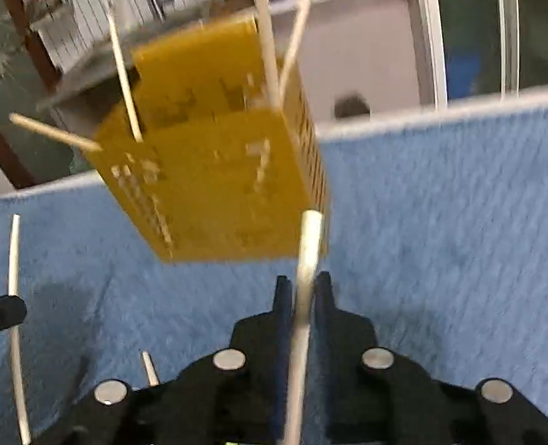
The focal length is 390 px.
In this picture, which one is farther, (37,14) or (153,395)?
(37,14)

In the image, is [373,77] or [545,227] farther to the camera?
[373,77]

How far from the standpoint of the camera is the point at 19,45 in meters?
1.341

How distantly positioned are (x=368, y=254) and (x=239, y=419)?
0.724 ft

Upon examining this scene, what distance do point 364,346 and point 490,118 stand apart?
1.124ft

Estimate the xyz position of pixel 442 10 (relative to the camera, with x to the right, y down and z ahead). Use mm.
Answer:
(505, -632, 958)

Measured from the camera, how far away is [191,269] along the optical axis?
31.9cm

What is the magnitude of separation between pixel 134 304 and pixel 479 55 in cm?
127.2

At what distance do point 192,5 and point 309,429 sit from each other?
1.445m

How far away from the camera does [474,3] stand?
0.939 metres

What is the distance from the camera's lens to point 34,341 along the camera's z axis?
0.307 m

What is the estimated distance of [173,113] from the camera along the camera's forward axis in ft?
1.003

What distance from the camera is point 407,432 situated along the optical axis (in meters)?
0.058

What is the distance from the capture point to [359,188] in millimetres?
325

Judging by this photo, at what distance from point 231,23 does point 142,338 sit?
0.244 meters

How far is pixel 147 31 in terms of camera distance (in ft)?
3.842

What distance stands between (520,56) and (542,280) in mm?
1164

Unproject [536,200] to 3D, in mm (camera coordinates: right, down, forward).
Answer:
(206, -13, 254)

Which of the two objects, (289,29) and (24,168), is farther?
(24,168)

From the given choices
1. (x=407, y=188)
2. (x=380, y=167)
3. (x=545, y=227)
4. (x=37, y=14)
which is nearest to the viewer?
(x=545, y=227)

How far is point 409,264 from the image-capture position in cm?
25.8

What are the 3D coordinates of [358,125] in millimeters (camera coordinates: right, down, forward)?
(89, -102, 389)

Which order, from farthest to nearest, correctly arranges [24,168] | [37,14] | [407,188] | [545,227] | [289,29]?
1. [24,168]
2. [37,14]
3. [289,29]
4. [407,188]
5. [545,227]
